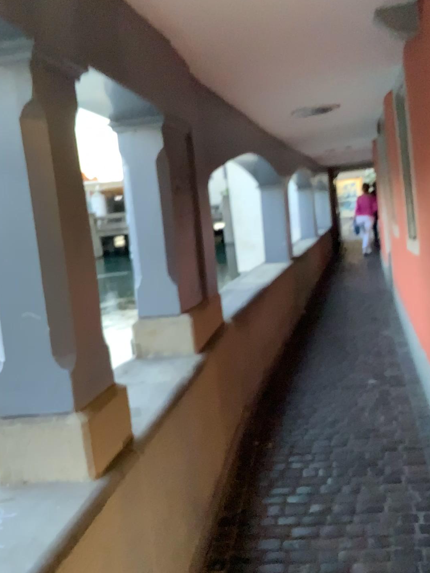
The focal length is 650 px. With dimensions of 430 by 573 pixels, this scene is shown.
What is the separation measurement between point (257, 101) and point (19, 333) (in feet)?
10.3

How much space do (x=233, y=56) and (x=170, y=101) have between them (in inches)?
17.9

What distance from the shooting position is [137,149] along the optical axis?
2.95 metres

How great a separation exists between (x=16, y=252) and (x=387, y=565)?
5.62 ft

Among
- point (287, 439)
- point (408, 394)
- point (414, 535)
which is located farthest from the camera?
point (408, 394)

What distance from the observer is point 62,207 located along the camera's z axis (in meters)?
1.72

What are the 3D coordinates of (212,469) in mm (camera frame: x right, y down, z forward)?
(-11, 852, 3017)

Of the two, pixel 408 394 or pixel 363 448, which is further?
pixel 408 394

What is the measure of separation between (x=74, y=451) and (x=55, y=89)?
3.16ft

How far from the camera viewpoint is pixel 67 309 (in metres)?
1.74

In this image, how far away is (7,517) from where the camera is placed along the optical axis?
1546 millimetres

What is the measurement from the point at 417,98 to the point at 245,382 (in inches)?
85.0

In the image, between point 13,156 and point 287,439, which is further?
point 287,439

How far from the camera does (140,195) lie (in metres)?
2.99

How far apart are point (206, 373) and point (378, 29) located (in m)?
1.75

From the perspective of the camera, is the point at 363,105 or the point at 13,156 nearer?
the point at 13,156

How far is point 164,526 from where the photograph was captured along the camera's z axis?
7.05 feet

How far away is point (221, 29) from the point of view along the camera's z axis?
274cm

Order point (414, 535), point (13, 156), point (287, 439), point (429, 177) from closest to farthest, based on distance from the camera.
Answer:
point (13, 156), point (414, 535), point (429, 177), point (287, 439)

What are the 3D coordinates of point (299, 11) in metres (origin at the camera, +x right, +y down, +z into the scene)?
(0.34, -1.10, 2.59)

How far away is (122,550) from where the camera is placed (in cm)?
174

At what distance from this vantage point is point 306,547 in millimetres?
2543

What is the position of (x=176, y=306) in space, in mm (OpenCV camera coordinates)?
(-191, 100, 3210)
